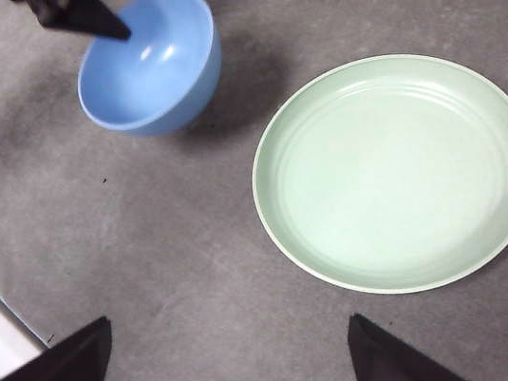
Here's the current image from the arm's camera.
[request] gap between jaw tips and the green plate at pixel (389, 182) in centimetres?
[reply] 25.7 cm in a straight line.
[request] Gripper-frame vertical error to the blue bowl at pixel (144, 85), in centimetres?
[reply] Move the gripper 4.8 cm up.
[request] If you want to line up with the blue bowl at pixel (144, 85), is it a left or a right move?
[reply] For the blue bowl, it's left.
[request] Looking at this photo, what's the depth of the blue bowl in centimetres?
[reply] 44.5 cm, roughly.
